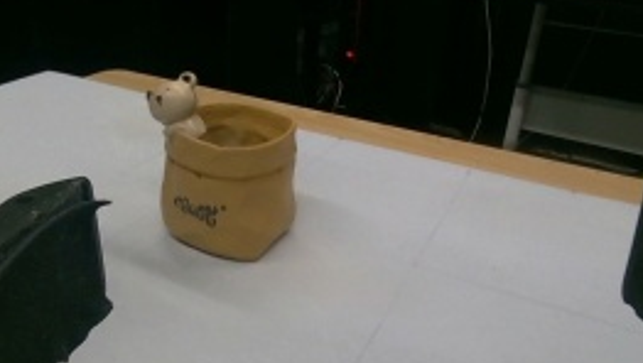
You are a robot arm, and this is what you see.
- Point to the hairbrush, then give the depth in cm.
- I don't see the hairbrush anywhere in the frame.
- Does the photo show a tan pot?
- yes
- What's the distance to the spot at x=128, y=33 from the camera position?
- It's 151.6 cm away.
